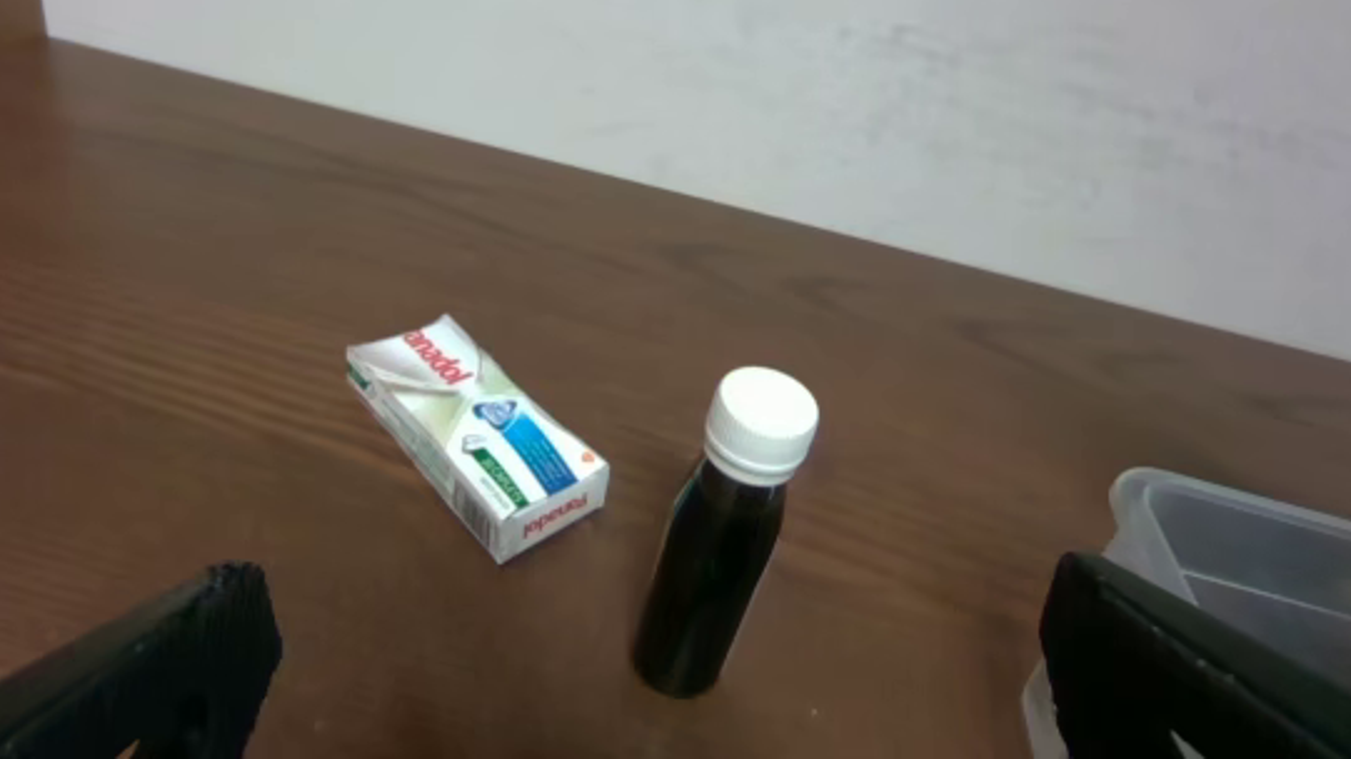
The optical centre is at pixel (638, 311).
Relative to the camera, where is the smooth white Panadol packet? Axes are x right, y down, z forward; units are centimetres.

(-4.5, 5.8, 29.5)

